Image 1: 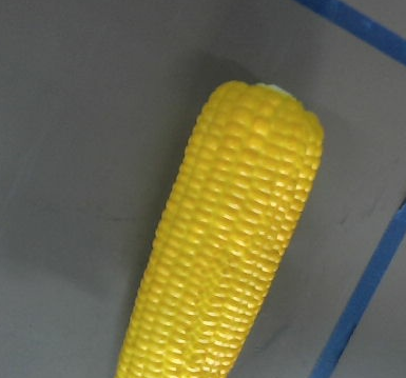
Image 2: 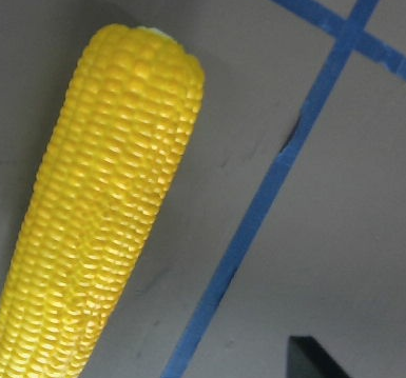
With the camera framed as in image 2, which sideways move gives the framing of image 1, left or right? left
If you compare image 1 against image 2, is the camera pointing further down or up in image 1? up
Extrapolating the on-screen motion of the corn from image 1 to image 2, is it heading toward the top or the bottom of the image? the top
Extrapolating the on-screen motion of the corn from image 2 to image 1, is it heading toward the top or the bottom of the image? the bottom
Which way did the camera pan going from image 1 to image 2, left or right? right
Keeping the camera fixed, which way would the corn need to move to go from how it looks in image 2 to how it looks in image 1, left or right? right
